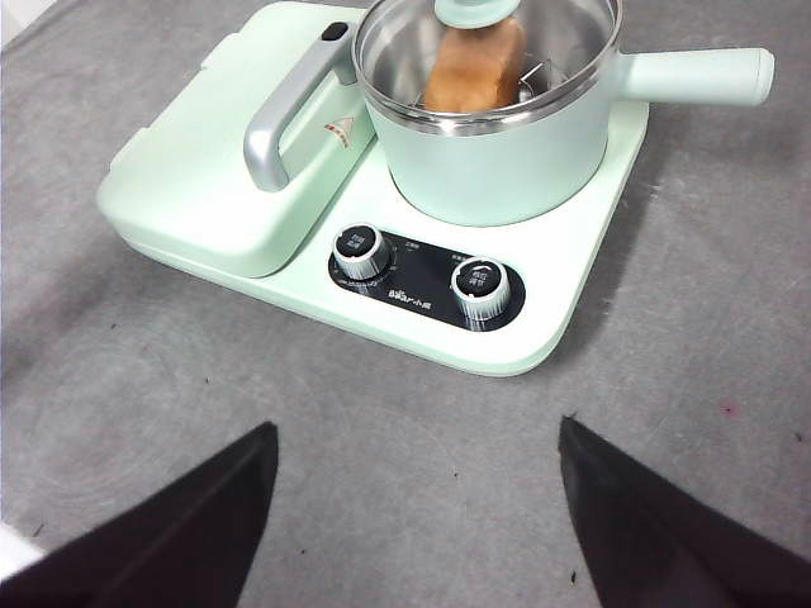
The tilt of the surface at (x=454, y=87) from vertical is 70°.
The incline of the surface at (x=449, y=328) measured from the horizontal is 8°.
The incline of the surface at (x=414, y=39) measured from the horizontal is 59°.
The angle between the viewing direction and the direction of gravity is 34°.
